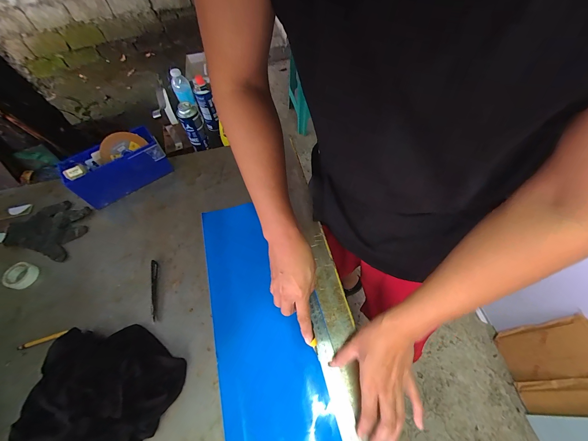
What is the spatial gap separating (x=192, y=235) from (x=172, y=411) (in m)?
0.33

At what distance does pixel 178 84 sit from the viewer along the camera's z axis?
90.5cm

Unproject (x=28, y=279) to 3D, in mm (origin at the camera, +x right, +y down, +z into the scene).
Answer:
(-563, 125, 543)

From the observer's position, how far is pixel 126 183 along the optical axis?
0.62 metres

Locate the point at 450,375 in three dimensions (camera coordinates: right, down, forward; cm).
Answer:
(64.9, 64.3, 105.9)

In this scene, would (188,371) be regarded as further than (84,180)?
No

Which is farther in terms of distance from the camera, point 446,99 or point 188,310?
point 188,310

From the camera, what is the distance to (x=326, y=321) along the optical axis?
477 millimetres

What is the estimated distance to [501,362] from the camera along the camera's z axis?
105.1cm

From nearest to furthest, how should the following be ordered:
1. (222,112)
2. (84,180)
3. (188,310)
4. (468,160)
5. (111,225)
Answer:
(468,160) → (222,112) → (188,310) → (84,180) → (111,225)

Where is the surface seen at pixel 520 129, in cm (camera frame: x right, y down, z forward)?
(19.8, -7.9, 22.3)

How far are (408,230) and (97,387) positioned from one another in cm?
55.4

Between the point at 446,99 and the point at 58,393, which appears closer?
the point at 446,99

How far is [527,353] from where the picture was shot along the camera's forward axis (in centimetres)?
97.2

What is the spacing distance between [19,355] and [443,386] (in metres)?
1.33

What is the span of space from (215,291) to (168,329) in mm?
104

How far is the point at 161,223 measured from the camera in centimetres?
61.1

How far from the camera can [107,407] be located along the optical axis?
0.39 meters

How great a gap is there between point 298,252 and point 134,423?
1.187 ft

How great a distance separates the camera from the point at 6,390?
17.78 inches

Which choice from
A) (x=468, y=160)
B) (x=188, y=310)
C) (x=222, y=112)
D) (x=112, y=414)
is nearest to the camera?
(x=468, y=160)

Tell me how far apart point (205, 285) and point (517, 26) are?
0.57 m

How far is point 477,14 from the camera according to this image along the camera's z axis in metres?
0.24
